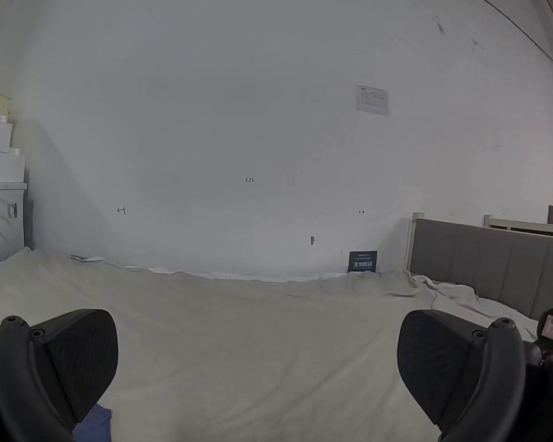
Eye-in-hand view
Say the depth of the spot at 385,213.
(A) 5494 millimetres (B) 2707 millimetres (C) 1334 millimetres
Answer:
(C)
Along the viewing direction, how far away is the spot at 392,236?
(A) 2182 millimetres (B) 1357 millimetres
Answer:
(B)
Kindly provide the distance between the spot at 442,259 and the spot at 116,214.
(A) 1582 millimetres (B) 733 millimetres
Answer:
(A)
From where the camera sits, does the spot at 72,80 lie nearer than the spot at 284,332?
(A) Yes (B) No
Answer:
(B)
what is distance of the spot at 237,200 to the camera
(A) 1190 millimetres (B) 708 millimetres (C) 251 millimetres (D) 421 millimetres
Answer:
(A)
